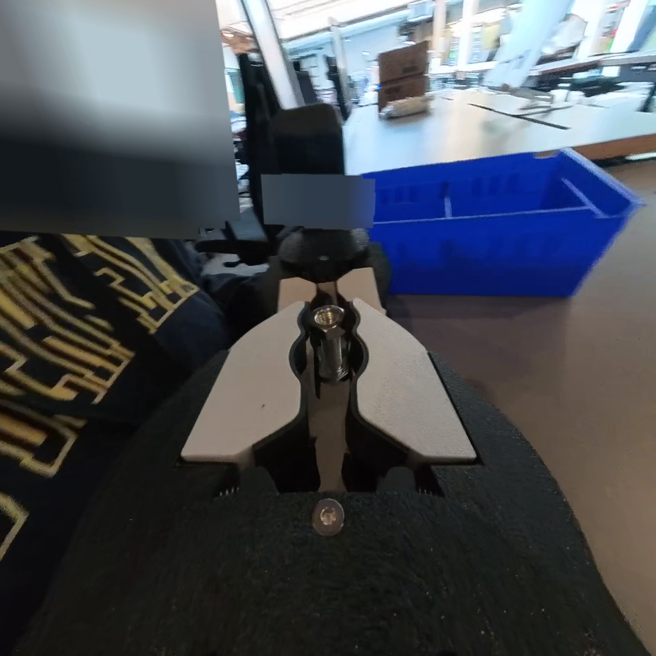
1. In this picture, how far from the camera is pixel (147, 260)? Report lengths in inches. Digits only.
8.4
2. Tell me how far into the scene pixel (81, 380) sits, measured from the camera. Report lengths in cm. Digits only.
15.0
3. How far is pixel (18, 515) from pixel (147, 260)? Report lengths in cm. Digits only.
16.4
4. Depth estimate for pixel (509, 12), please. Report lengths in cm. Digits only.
417.7
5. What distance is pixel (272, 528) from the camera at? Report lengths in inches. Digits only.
1.8
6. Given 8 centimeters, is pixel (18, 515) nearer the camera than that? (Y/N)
N
